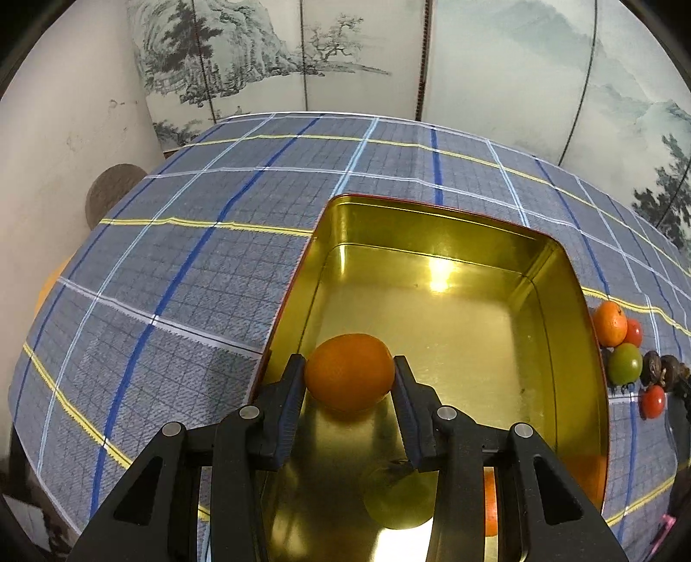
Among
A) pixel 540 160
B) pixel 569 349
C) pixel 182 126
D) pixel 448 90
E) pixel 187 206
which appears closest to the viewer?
pixel 569 349

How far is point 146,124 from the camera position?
973mm

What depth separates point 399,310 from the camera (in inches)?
6.74

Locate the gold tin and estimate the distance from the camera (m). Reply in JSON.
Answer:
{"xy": [432, 225], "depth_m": 0.168}

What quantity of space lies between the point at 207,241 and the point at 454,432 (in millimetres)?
235

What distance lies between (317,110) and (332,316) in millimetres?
1006

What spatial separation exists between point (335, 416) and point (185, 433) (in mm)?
86

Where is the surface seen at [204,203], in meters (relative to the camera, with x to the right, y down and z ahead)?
(-0.157, -0.097, 0.251)

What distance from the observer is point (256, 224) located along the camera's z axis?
0.23 metres

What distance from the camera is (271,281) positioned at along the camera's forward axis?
188 millimetres

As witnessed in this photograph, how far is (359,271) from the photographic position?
189mm

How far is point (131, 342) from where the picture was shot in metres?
0.15

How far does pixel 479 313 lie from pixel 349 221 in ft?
0.36

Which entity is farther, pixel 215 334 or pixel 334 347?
pixel 215 334

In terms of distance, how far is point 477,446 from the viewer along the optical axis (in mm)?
57

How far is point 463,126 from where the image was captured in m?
0.63

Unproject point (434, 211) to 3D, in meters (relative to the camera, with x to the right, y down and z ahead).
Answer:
(0.058, -0.052, 0.161)

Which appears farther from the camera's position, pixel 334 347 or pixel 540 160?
pixel 540 160
